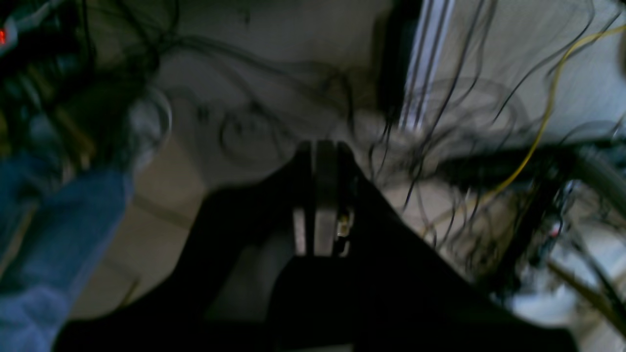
1. what is distance of the surface at x=503, y=81 to the camera
20.9 in
2. Checking: how far is the surface at x=448, y=106 from the surface at x=503, y=81?
4.3 in
3. How much distance separates the camera from the surface at x=599, y=16?
17.9 in
4. what is distance of the surface at x=322, y=125 to the camera
23.7 in
5. What's the camera's distance to the surface at x=457, y=121?
23.0 in
6. What's the camera's distance to the surface at x=448, y=106?
22.2 in
7. From where this photo was taken, how far away is the surface at x=443, y=69?
20.4 in
8. Range to the surface at x=318, y=82?
21.4 in
